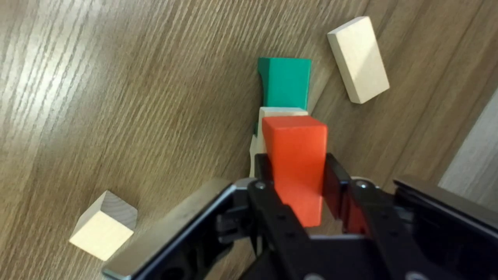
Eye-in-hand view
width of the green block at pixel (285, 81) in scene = 3.2cm
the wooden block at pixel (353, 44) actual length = 6.1cm
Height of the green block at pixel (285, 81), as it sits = 3.1cm
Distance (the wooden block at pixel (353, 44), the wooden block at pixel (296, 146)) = 10.6cm
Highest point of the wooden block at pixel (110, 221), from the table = 2.8cm
